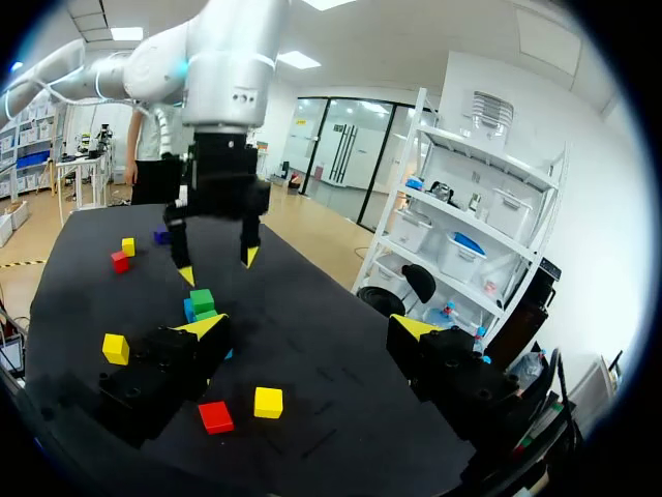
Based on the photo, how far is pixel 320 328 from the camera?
14.34 inches

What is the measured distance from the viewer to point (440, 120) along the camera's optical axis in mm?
1463

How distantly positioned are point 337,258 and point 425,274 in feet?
4.355

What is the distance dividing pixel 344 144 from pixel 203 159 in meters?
3.865

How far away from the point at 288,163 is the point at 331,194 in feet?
4.491

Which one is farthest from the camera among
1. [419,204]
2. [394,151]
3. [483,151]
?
[394,151]

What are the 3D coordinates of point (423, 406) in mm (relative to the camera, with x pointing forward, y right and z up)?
(237, 168, -260)

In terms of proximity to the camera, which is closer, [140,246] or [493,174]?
[140,246]

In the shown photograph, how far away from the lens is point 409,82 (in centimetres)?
245.0

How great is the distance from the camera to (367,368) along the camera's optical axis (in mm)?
303

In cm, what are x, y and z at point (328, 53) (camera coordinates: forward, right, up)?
(248.3, 19.4, 293.0)

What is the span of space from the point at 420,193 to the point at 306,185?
3.282m

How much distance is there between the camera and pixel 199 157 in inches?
7.12

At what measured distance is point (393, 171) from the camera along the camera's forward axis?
3.136 m

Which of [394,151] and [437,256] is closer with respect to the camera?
[437,256]

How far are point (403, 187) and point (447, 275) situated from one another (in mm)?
664

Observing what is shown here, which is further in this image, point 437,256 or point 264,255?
point 437,256

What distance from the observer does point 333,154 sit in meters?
3.835

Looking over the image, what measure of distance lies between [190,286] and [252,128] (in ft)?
0.995

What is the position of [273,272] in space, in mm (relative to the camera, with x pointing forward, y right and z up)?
(483, -95, -72)

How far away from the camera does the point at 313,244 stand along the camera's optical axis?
2.520m

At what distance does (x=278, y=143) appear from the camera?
446.2cm

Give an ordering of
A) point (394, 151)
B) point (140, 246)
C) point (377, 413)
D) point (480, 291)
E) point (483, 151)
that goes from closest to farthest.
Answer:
point (377, 413) < point (140, 246) < point (483, 151) < point (480, 291) < point (394, 151)
